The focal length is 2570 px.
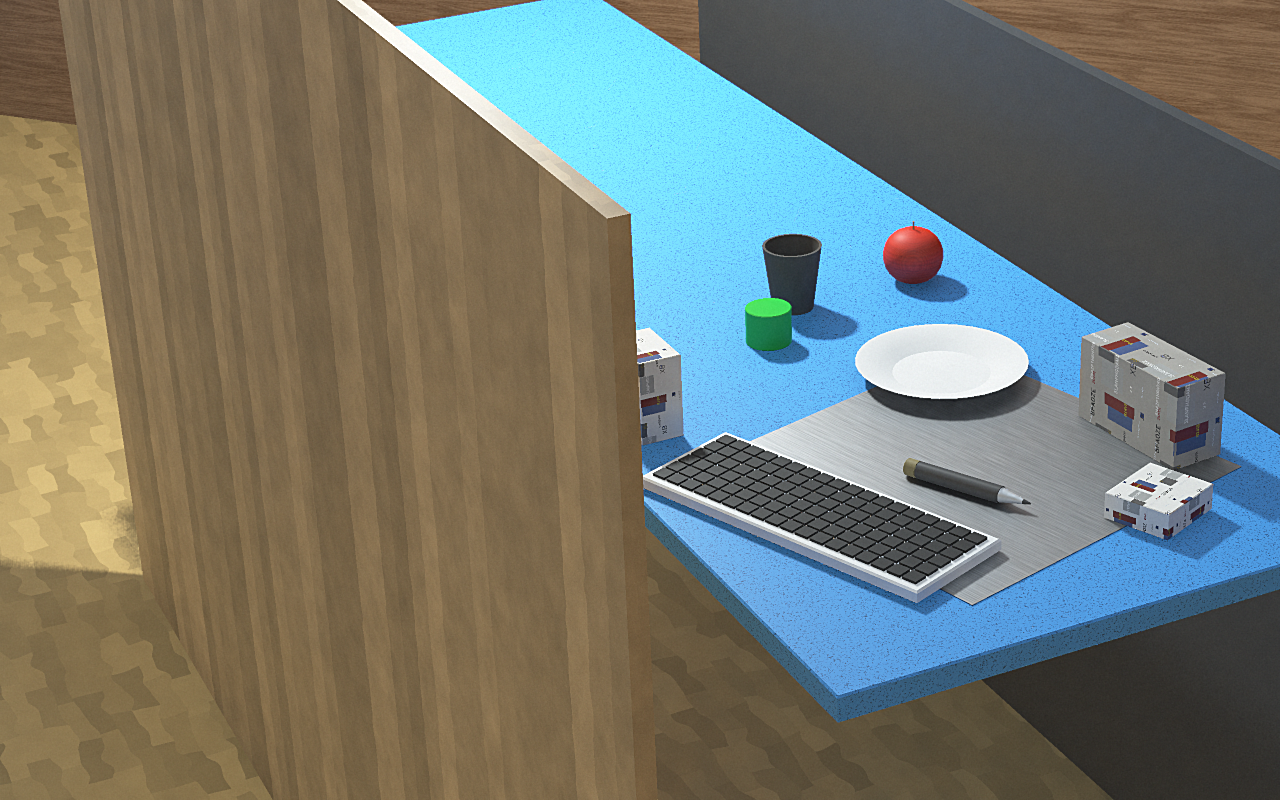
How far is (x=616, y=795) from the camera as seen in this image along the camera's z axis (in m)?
2.250

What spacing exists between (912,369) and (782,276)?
21.5 centimetres

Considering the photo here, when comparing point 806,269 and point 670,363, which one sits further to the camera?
point 806,269

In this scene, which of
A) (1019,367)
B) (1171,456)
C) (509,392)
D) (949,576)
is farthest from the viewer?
(1019,367)

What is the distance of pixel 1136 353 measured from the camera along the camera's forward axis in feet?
8.684

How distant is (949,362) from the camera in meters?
2.851

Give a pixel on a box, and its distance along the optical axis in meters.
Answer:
[1158,501], 2.498 meters

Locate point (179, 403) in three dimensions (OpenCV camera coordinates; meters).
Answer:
(-0.649, 0.005, 3.628)

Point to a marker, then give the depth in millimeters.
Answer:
(960, 482), 2581 millimeters

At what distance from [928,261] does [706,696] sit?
3.434 ft

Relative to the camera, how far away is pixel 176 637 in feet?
13.301

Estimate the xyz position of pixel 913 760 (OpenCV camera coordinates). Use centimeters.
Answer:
(39.0, 51.4, 367.0)

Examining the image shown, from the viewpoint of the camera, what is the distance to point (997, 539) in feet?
8.121

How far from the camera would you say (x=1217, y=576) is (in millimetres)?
2426

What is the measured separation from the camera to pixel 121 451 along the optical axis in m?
4.638

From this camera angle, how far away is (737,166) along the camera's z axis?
3.422m

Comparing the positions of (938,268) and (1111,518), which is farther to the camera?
(938,268)

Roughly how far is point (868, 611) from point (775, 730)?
138.6cm

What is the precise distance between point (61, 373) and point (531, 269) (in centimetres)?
297.5
